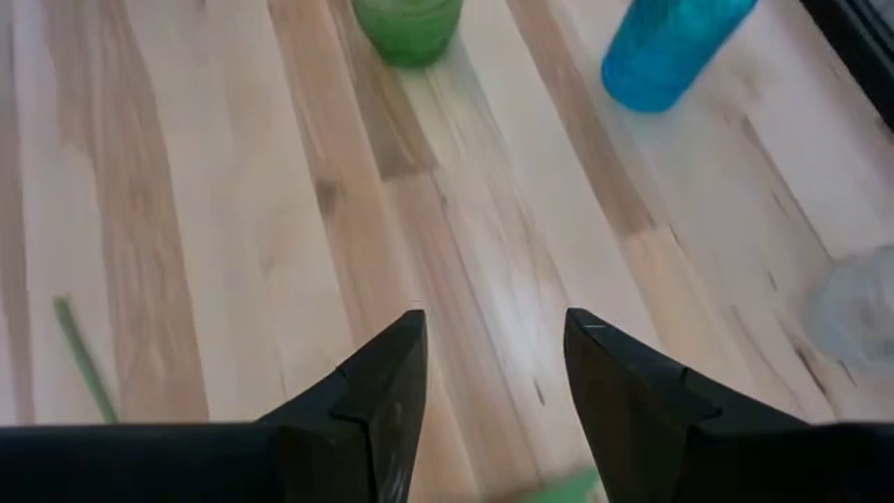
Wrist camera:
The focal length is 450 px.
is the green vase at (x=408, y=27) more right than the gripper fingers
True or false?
False.
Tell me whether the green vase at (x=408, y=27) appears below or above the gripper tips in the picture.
Above.
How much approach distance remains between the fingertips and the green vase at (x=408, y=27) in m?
0.21 meters.
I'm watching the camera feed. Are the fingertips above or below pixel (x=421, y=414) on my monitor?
Above.
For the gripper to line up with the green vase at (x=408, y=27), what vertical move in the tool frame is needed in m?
Up: 0.09 meters.
